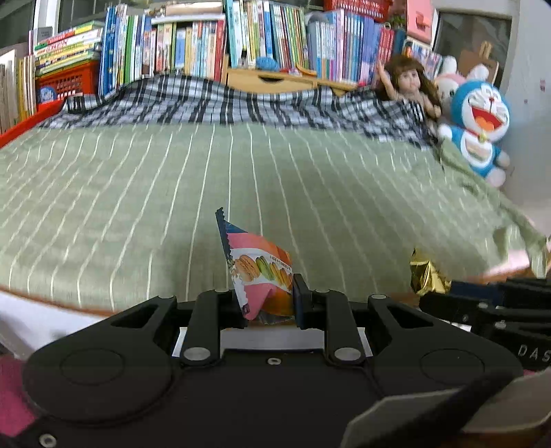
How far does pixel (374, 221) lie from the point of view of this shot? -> 265 mm.
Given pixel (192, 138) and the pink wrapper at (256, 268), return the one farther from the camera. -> Pixel (192, 138).
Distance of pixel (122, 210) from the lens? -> 222 mm.
